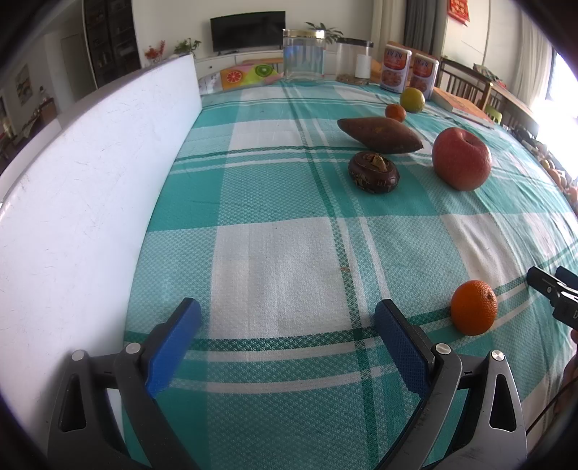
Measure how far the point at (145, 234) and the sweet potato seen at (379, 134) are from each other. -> 0.227 m
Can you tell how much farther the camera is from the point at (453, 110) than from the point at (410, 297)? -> 0.236 m
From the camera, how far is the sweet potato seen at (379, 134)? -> 0.190 m
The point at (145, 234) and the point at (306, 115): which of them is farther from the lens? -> The point at (306, 115)
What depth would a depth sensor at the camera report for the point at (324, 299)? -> 0.117 m
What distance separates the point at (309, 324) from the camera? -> 0.109 m
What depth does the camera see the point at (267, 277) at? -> 0.125 m
